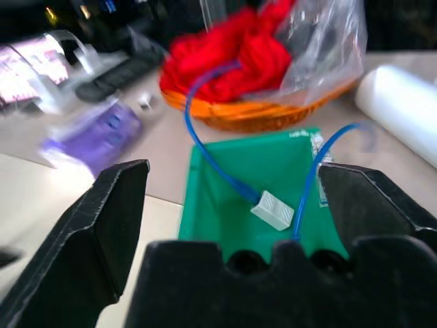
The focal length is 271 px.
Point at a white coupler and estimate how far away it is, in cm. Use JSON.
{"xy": [272, 209], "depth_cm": 23.4}
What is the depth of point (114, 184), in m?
0.07
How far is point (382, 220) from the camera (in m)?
0.07
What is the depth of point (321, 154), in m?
0.22
